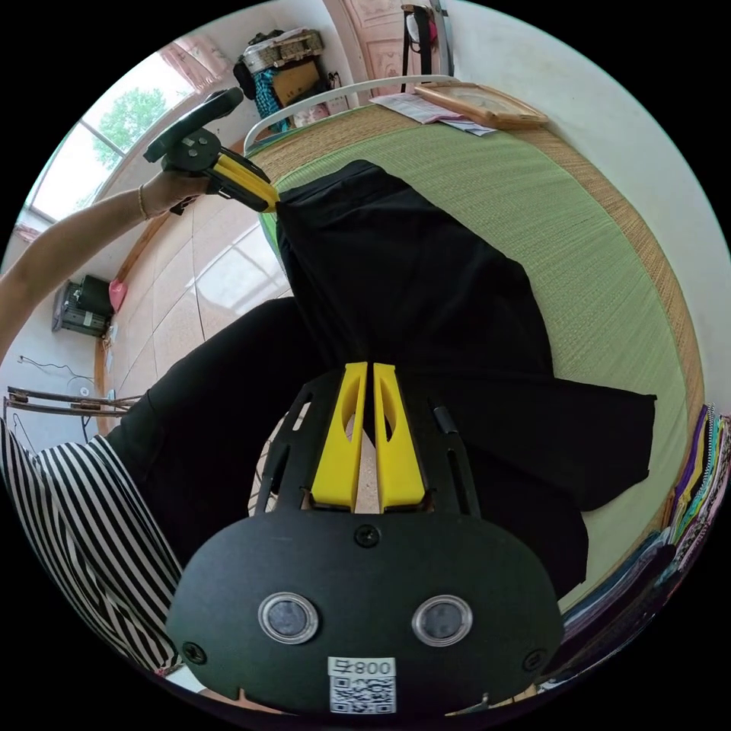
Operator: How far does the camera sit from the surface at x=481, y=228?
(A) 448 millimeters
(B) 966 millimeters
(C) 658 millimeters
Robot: (A) 448 millimeters
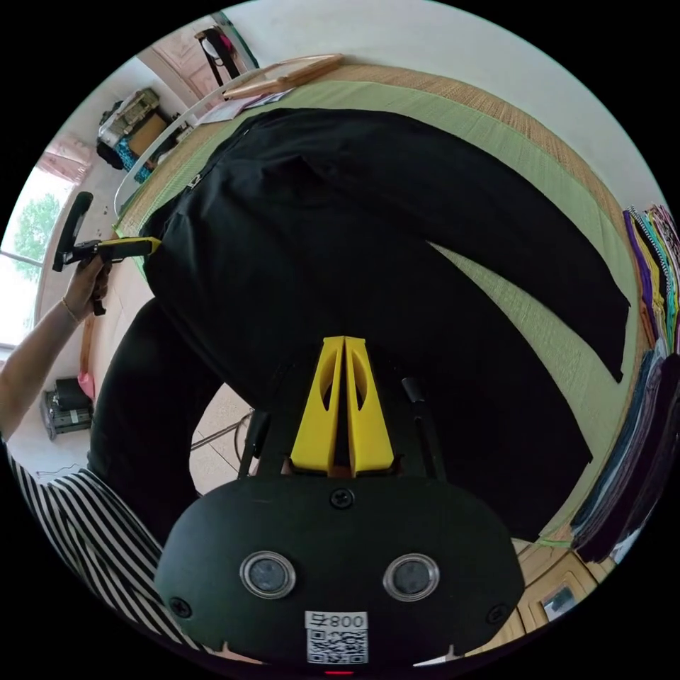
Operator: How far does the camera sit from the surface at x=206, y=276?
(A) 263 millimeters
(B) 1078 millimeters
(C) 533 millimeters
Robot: (A) 263 millimeters
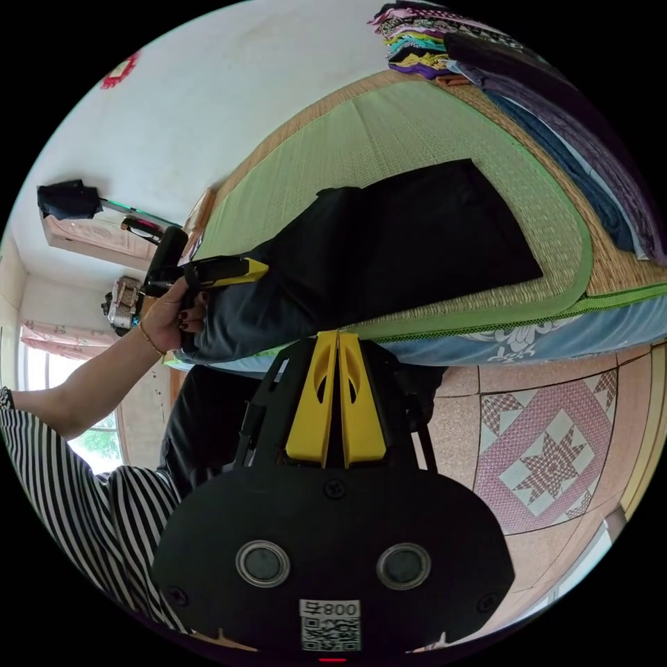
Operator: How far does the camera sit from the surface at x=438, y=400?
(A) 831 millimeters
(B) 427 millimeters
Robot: (A) 831 millimeters
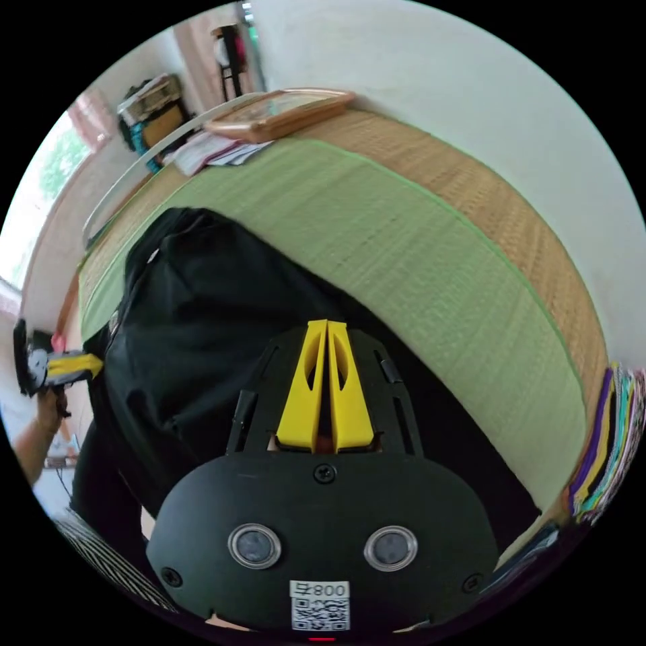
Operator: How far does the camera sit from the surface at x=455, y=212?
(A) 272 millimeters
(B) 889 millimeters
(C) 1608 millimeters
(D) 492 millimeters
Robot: (A) 272 millimeters
